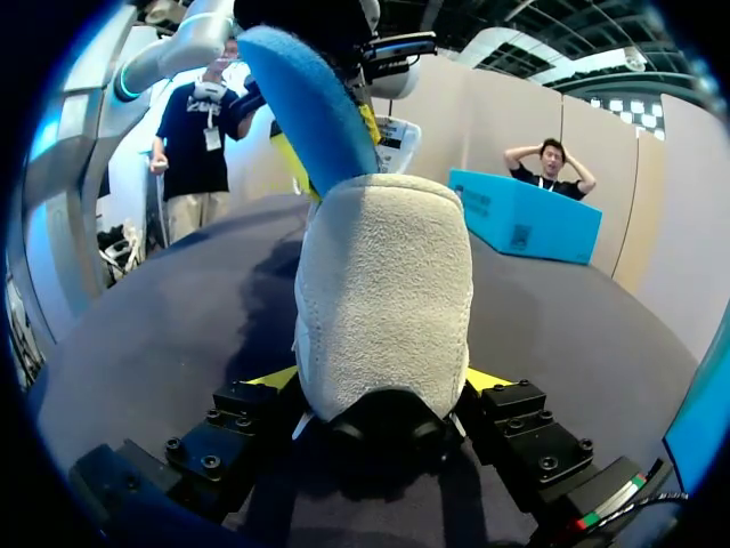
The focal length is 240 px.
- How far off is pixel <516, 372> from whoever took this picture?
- About 0.157 m.
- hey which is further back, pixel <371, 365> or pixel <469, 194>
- Pixel <469, 194>.
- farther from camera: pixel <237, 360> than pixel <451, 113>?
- No.
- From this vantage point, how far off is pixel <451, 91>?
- About 1.327 m.
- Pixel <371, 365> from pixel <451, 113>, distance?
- About 1.914 m.
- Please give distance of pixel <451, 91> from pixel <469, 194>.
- About 1.464 m.
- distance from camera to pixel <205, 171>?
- About 0.777 m.
